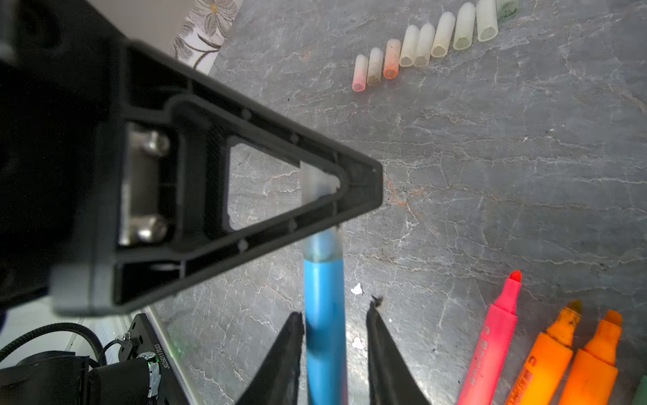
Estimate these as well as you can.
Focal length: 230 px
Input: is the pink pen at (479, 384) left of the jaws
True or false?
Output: false
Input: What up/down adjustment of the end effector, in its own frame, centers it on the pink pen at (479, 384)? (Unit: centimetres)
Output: Move 8 centimetres down.
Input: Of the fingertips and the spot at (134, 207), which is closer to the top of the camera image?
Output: The spot at (134, 207) is closer to the top edge than the fingertips.
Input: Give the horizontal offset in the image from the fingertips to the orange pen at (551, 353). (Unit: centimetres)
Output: It's 13 centimetres right.
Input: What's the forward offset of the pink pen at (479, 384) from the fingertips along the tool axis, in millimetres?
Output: Around 16 millimetres forward.
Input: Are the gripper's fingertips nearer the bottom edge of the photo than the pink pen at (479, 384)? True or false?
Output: False.
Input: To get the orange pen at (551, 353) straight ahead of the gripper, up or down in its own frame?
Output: Move the gripper down.
